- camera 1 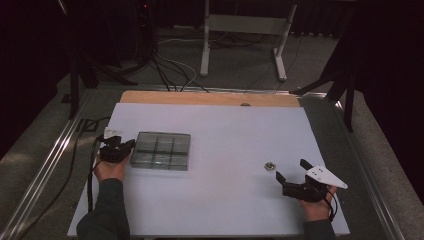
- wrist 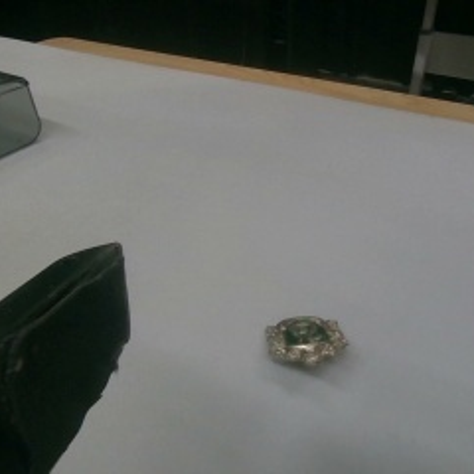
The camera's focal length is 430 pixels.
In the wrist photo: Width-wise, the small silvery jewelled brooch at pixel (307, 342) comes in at 3.5 cm.
